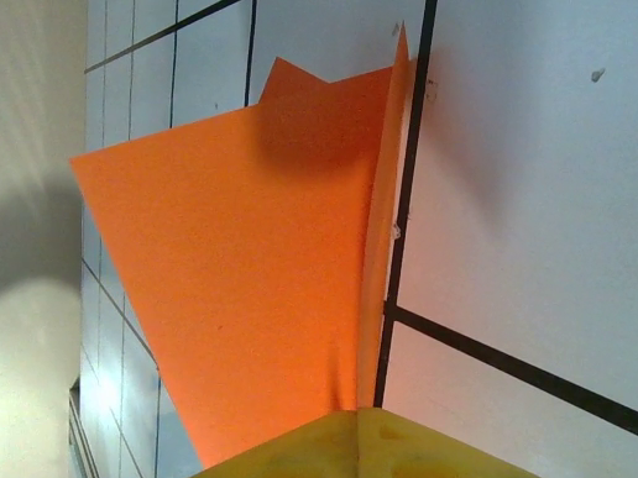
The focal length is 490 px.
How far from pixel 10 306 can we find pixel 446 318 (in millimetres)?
641

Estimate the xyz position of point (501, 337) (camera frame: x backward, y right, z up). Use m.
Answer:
(-0.099, 0.038, -0.021)

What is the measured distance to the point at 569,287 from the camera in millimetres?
87

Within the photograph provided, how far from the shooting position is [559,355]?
8.9 cm

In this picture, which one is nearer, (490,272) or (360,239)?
(490,272)

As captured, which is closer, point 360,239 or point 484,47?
point 484,47

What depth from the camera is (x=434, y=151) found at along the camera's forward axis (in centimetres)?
11.6

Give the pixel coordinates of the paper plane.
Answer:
(249,253)

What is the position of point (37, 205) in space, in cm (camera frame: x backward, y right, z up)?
(-60.2, -33.7, 4.0)

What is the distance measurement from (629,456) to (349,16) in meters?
0.129

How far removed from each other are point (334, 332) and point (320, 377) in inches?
0.56

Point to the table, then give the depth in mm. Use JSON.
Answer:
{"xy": [569, 203], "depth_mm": 87}

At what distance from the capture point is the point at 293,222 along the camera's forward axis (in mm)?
137

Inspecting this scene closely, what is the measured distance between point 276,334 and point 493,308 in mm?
66

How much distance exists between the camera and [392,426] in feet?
0.264

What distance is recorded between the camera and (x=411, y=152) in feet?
0.402

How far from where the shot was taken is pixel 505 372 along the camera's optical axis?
99 mm

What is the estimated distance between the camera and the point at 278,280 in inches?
5.52
